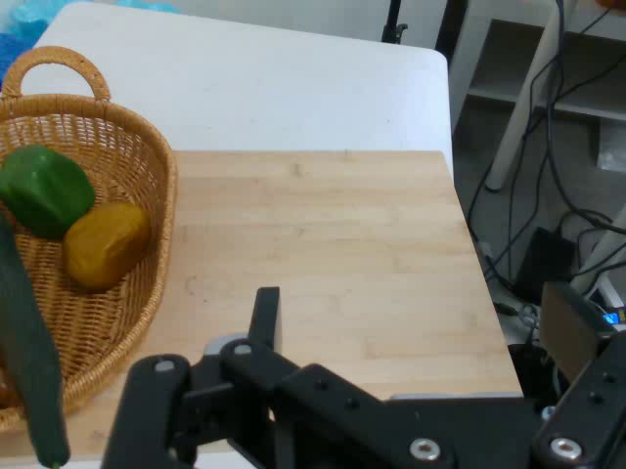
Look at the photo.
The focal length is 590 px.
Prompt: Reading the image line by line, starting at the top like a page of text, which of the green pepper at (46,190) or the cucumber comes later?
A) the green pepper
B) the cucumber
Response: B

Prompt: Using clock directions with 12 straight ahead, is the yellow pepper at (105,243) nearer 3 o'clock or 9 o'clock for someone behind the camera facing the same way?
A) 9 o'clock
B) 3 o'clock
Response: A

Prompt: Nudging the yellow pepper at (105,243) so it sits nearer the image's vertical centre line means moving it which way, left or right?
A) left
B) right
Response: B

